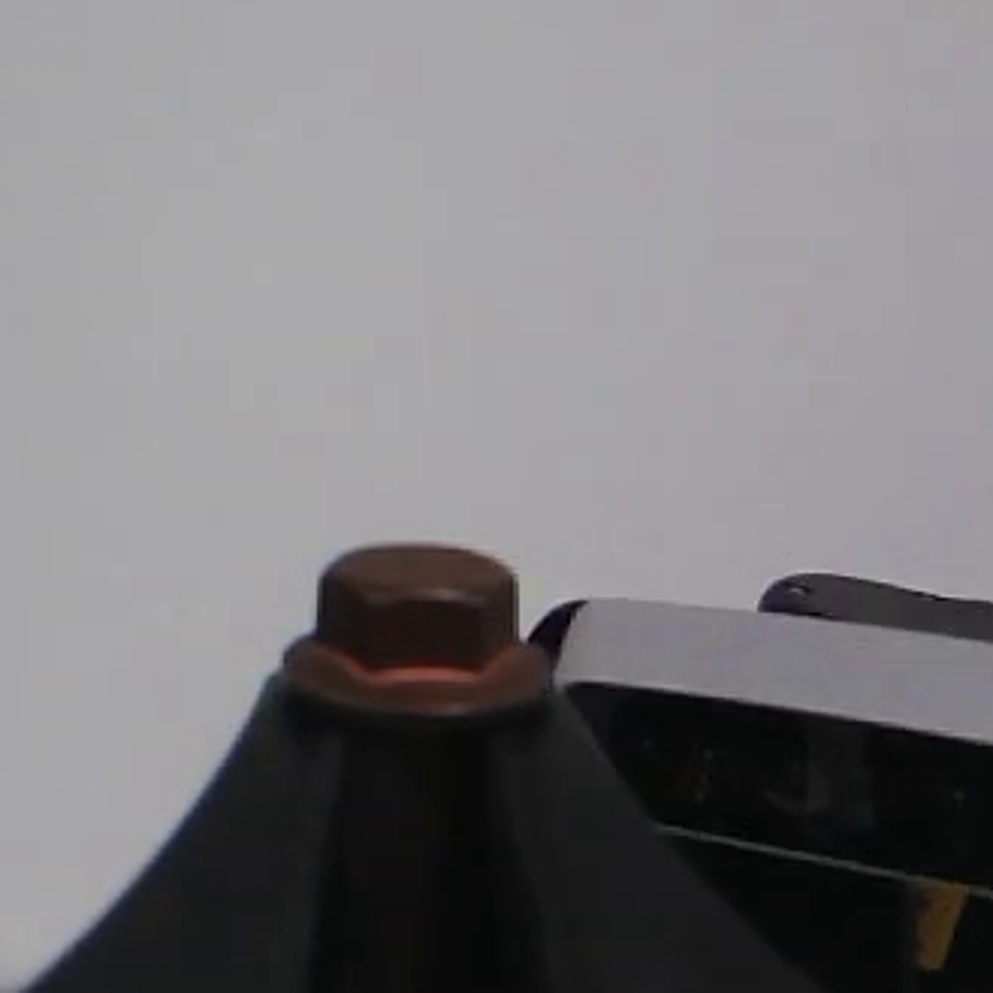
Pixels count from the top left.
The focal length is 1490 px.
What is the longest measurement of the bolt? Report lengths in centimetres. Leave out the unit. 1.5
